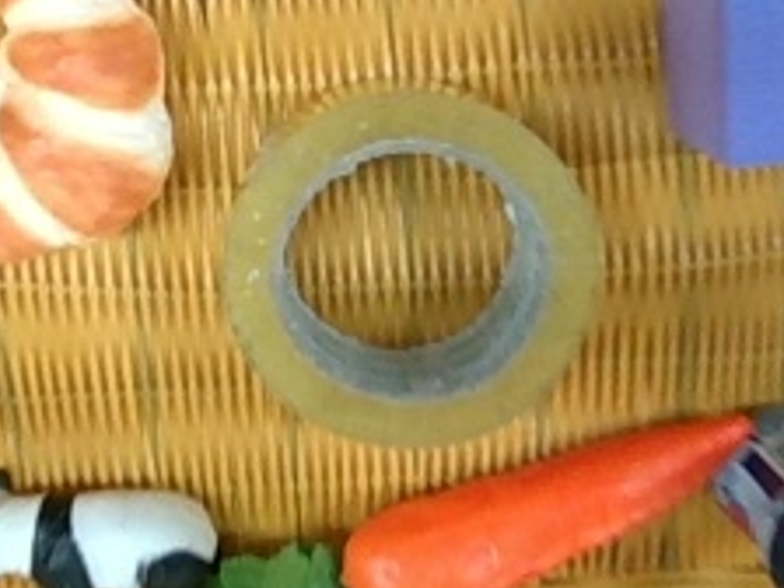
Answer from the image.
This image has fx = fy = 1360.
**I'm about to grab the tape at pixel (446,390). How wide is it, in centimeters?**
Probably around 11.3 centimeters.

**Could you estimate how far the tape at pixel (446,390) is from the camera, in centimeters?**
42.0 centimeters from the camera.

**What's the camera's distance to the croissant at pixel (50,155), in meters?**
I'd say 0.398 meters.

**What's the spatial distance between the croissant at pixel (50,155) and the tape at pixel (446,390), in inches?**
Around 5.5 inches, point to point.

